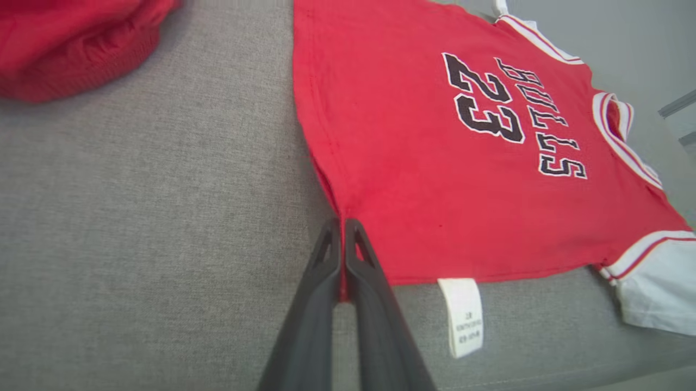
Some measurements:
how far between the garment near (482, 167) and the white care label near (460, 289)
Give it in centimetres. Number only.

10.3

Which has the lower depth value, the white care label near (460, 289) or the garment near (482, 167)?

white care label

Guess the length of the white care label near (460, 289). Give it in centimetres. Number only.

4.8

